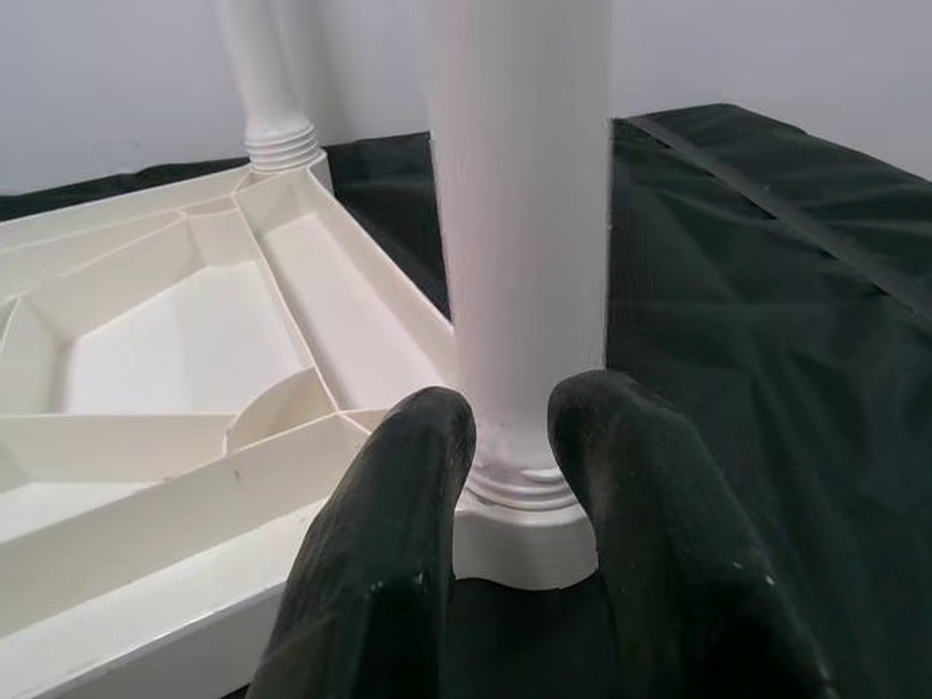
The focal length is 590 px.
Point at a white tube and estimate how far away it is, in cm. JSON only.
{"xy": [516, 66], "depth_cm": 10.4}
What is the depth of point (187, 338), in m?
0.288
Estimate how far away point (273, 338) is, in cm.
27.6
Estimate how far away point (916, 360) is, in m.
0.234
